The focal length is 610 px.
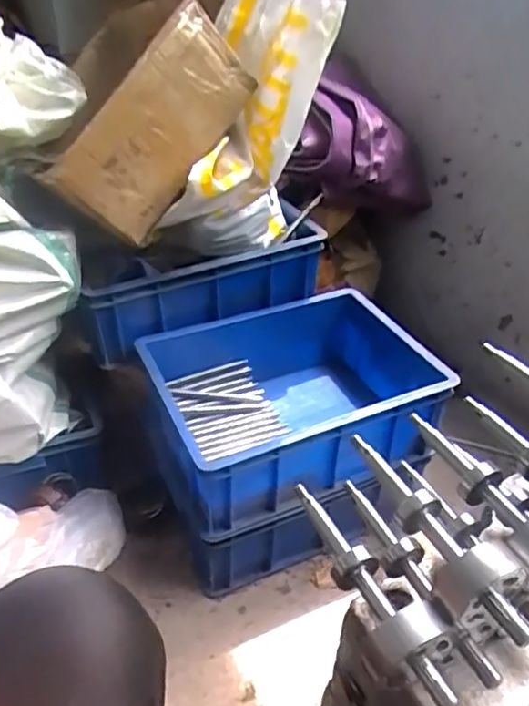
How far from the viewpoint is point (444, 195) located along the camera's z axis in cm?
124.9

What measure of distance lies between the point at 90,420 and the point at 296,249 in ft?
1.433

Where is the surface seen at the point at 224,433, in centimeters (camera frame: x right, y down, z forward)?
(-6.2, 12.5, 94.5)

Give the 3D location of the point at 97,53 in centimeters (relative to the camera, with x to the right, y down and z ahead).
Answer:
(-26.2, -47.0, 96.5)

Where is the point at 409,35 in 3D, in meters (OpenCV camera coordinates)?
(0.275, -0.603, 1.165)

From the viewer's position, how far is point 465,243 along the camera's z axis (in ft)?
4.044

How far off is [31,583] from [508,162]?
3.479 ft

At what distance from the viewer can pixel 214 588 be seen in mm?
887

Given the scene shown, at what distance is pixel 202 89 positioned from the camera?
29.42 inches

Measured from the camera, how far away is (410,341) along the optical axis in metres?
0.992

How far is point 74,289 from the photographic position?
32.96 inches

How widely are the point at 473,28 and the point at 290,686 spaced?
1064mm

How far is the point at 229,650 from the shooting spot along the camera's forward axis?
0.825 meters

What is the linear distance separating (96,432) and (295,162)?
1.798 feet

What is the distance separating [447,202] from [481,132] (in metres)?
0.166

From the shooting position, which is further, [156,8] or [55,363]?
[55,363]

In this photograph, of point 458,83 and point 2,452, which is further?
point 458,83

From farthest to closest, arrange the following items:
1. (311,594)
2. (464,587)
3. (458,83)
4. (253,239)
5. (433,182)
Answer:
(433,182)
(458,83)
(253,239)
(311,594)
(464,587)

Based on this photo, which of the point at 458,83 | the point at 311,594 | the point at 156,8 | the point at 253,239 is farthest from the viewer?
the point at 458,83

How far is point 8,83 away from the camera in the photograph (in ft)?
2.845

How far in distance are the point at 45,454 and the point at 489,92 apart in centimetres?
96.8

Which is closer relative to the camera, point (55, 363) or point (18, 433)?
point (18, 433)

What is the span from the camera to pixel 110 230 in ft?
2.697
